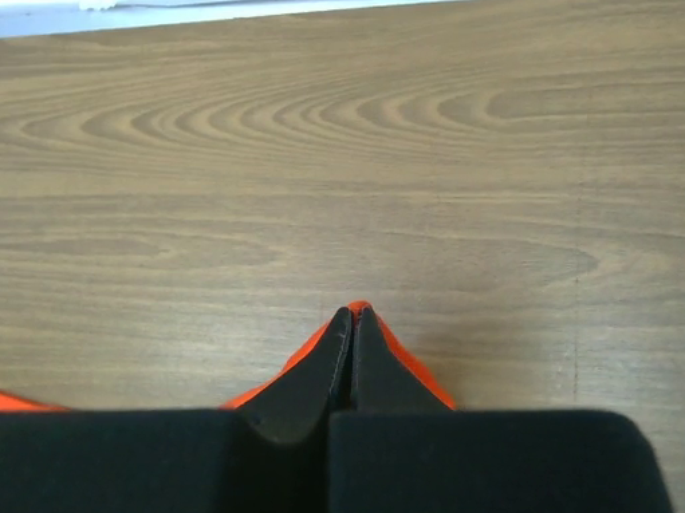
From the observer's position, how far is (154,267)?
292 millimetres

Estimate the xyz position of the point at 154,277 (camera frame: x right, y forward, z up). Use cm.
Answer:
(-10.1, 29.1, -1.2)

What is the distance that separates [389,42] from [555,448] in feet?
0.896

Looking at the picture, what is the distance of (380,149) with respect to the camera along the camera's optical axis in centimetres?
26.5

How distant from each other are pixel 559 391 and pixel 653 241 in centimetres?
7.7

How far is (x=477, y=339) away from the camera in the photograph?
0.234m

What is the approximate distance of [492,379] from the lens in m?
0.229

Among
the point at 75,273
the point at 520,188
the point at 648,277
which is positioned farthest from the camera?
the point at 75,273

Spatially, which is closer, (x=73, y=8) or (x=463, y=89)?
(x=463, y=89)

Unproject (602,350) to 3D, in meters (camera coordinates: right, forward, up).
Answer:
(0.111, 0.217, -0.040)

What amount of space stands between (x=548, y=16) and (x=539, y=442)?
10.62 inches

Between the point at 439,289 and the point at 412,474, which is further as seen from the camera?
the point at 439,289

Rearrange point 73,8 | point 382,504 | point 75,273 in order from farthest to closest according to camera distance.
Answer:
point 73,8, point 75,273, point 382,504

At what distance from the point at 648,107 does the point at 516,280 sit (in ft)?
0.326

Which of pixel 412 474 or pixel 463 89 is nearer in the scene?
pixel 412 474

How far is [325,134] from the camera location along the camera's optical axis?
276 mm

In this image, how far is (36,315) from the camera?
1.016 ft

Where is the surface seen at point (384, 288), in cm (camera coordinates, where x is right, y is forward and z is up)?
(2.0, 25.1, -1.5)

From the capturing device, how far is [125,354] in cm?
28.8

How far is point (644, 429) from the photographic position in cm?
20.7

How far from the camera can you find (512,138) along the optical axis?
245 mm

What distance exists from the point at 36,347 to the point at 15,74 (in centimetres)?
18.0

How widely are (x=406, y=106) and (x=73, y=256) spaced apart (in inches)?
8.13
